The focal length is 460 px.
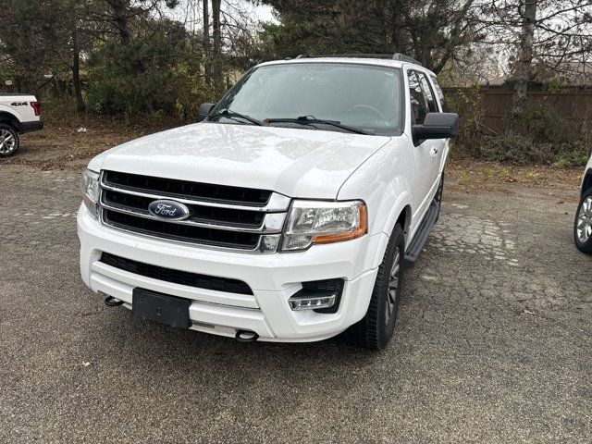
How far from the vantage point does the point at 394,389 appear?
264cm

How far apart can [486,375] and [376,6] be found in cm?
965

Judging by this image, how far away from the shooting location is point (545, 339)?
3238 millimetres

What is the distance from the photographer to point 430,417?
7.97ft

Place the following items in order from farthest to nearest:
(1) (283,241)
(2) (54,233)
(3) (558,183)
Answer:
(3) (558,183) → (2) (54,233) → (1) (283,241)

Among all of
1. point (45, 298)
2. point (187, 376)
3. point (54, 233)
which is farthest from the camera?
point (54, 233)

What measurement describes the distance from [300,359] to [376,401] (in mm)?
575

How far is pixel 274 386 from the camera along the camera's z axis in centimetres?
267

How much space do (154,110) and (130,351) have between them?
1433cm

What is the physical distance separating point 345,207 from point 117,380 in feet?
5.51

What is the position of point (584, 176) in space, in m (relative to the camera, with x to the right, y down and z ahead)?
(3.29, -0.52, 5.20)

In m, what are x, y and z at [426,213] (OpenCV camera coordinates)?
(1.38, -0.09, 4.81)

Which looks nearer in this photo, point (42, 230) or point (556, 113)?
point (42, 230)

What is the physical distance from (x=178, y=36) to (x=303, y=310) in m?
12.8

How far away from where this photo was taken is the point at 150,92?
1344 cm

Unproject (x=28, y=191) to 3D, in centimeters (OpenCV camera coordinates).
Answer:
(-428, -50, 729)

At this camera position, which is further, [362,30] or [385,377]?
[362,30]

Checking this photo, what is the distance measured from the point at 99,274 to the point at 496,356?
255 cm

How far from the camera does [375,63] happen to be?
3.96 meters

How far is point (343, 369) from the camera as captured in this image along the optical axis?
9.23 feet

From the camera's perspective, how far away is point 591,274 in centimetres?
447

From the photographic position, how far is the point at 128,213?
8.33 ft

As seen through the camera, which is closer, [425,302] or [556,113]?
[425,302]
